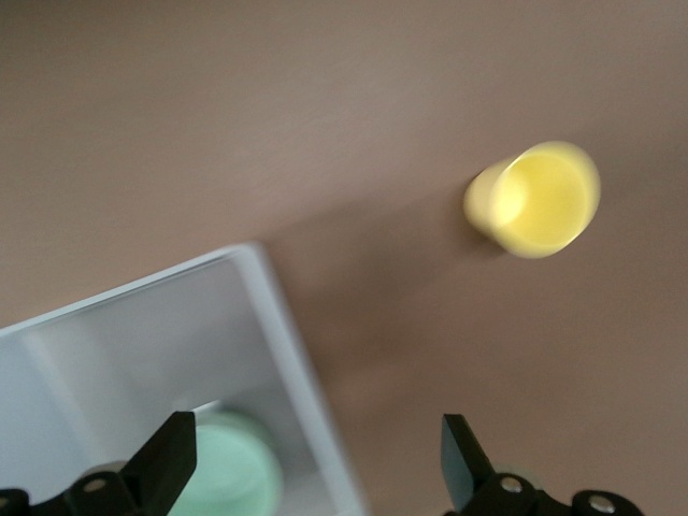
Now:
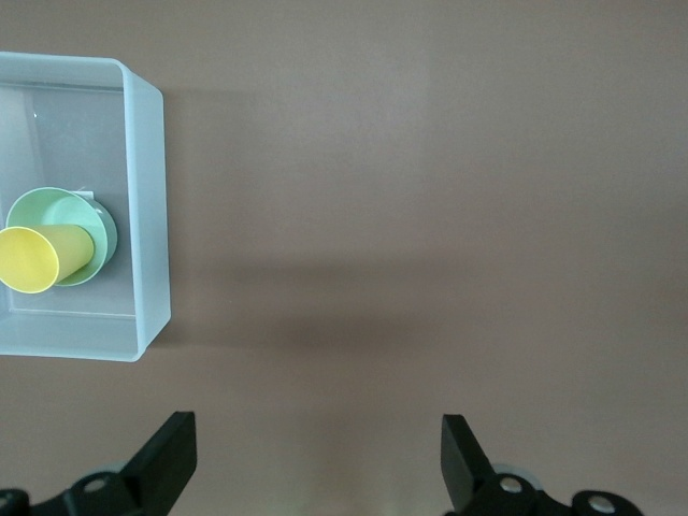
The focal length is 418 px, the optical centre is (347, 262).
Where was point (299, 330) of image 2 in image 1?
[529, 456]
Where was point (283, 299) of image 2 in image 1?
[499, 429]
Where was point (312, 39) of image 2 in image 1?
[434, 106]
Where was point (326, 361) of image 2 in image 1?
[573, 477]
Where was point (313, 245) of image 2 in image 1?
[516, 352]
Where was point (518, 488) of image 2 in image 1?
on the gripper
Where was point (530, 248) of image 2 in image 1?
out of view
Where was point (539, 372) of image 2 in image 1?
out of view
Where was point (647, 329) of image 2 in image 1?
out of view
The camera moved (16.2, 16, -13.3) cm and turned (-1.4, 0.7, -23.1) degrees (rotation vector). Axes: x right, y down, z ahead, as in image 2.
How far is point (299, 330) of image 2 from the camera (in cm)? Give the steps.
Same point in image 1: (529, 456)
Lens distortion: small
With the camera's turn undone = (529, 456) rotated by (1.4, -0.7, 23.1) degrees = (434, 497)
Shift in y = 497 - 330 = 167 px
Pixels from centre = 497 - 262 = 235 px
Depth = (focal length * move down - pixels from centre * move ahead) / shift = (418 * 16 - 235 * (-13.3)) / 167 = (6688 - (-3125.5)) / 167 = 9813.5 / 167 = 58.8 cm
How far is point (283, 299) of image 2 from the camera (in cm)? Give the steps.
Same point in image 1: (499, 429)
Lens distortion: small
With the camera's turn undone = (499, 429) rotated by (1.4, -0.7, 23.1) degrees = (417, 461)
Shift in y = 461 - 299 = 162 px
Pixels from centre = 461 - 262 = 199 px
Depth = (focal length * move down - pixels from centre * move ahead) / shift = (418 * 16 - 199 * (-13.3)) / 162 = (6688 - (-2646.7)) / 162 = 9334.7 / 162 = 57.6 cm
